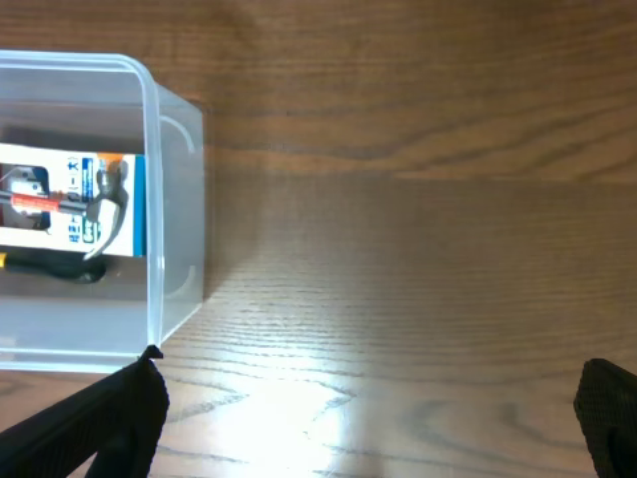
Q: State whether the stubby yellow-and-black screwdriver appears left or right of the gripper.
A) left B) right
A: A
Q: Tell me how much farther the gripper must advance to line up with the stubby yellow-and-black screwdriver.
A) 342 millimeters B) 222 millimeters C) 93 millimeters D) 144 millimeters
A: B
